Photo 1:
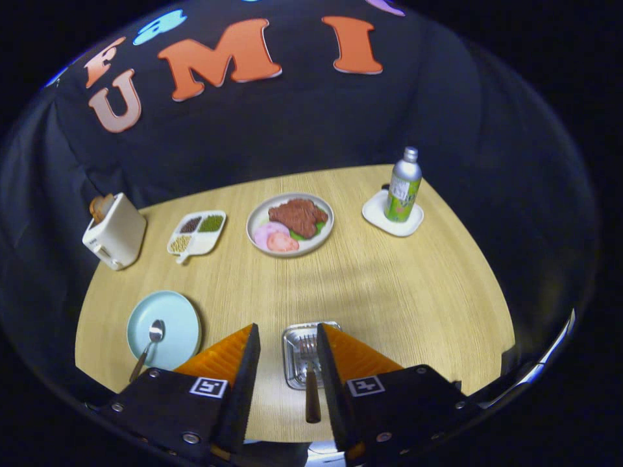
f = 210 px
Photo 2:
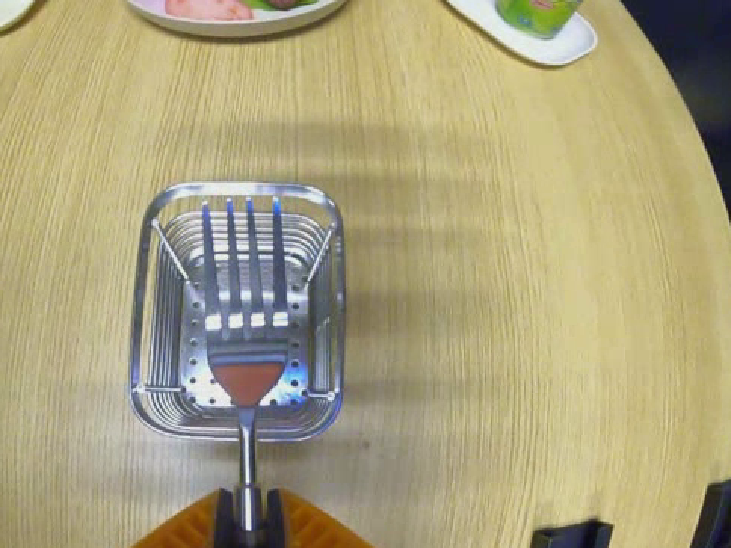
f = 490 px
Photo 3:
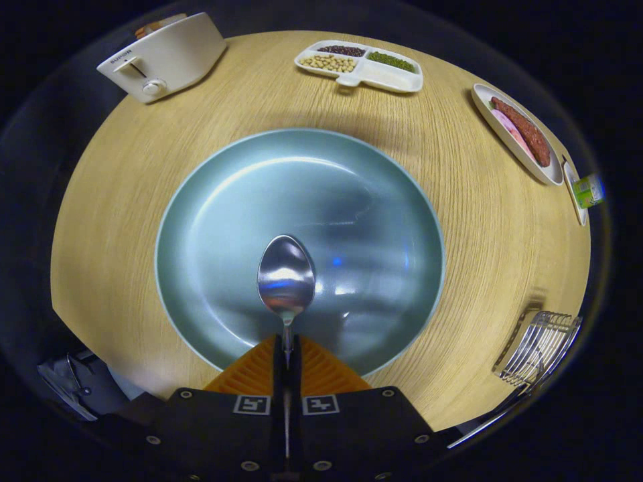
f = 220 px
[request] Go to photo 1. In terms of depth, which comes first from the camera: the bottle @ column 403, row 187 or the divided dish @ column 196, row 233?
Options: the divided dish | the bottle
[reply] the bottle
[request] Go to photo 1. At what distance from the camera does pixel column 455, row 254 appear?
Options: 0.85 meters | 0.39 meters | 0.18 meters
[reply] 0.39 meters
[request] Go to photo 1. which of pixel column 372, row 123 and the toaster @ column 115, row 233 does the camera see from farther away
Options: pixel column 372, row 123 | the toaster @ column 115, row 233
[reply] pixel column 372, row 123
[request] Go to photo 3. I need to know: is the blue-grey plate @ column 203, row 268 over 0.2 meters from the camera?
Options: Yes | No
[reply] No
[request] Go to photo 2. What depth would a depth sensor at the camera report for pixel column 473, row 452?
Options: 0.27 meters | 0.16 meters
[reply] 0.27 meters
